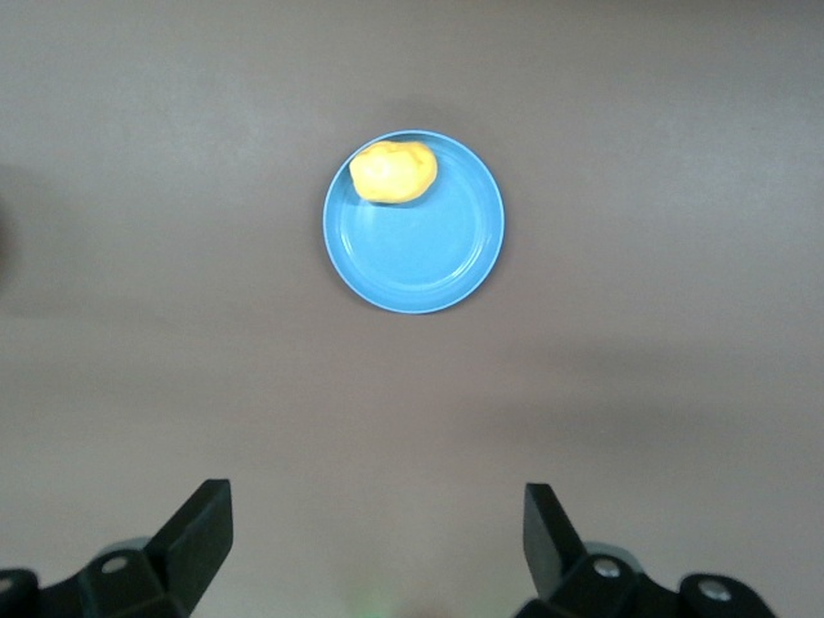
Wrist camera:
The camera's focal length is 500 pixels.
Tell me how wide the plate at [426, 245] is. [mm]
201
